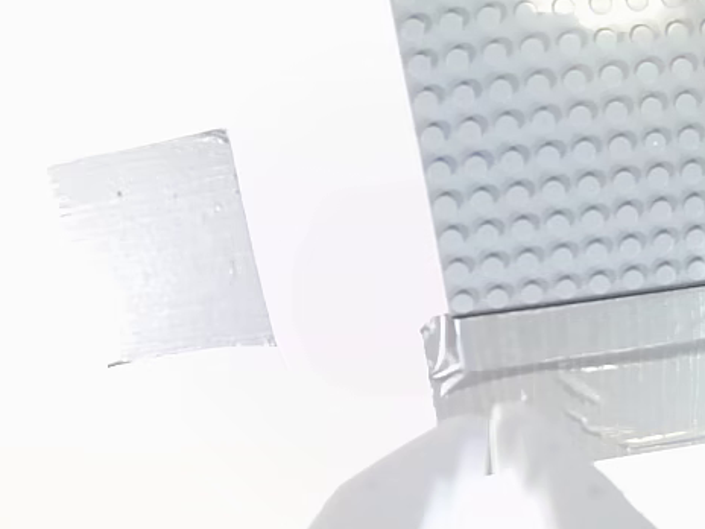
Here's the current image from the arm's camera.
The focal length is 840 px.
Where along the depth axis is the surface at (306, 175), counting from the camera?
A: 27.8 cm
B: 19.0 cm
B
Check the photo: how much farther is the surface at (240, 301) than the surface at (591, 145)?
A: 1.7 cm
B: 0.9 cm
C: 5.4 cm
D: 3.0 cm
D
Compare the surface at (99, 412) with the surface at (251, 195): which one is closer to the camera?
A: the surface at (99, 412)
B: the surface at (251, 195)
B
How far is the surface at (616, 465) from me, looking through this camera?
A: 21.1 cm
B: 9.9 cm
A
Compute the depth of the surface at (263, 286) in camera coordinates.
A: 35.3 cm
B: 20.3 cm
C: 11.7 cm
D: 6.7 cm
B
